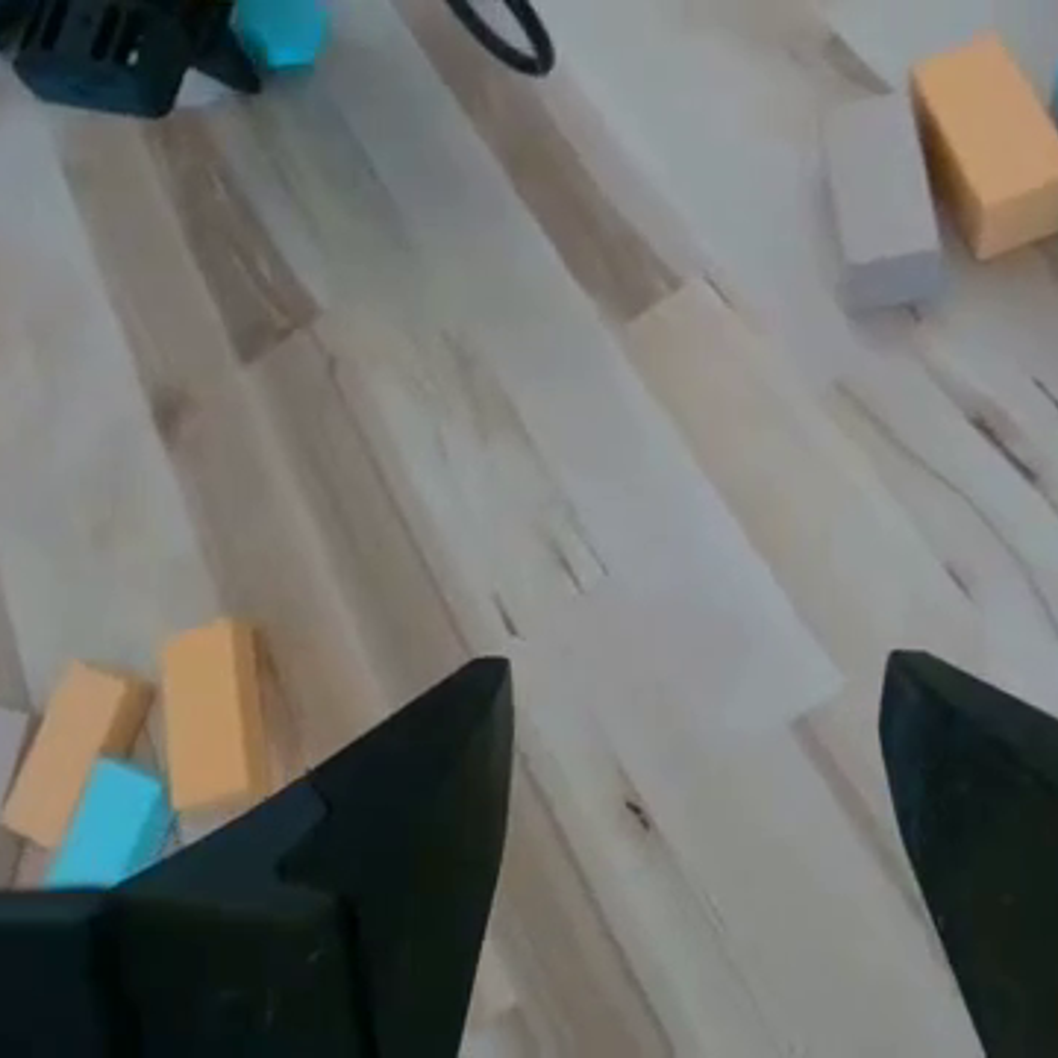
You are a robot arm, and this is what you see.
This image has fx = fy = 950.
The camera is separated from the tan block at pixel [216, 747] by 0.319 metres.
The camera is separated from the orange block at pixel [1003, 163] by 0.286 metres.
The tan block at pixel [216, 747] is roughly 0.033 metres across.
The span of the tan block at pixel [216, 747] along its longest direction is 0.062 metres.
